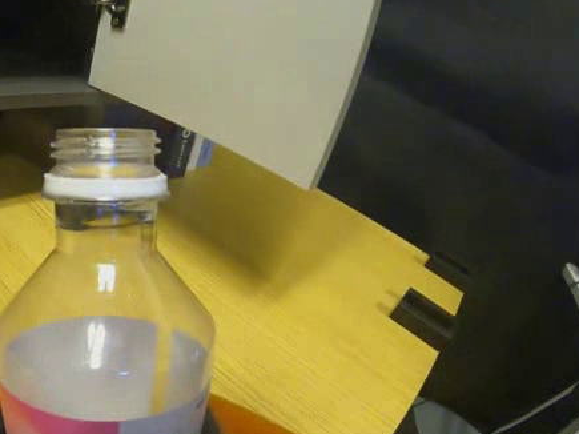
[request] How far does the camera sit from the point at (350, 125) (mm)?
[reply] 1047 mm
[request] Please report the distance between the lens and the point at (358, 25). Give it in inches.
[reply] 8.7 in
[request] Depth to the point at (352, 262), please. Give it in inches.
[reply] 18.2 in
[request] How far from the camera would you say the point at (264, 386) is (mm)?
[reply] 266 mm
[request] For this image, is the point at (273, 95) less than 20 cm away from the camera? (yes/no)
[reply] no
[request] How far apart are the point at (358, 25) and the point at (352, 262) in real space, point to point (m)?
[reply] 0.298 m
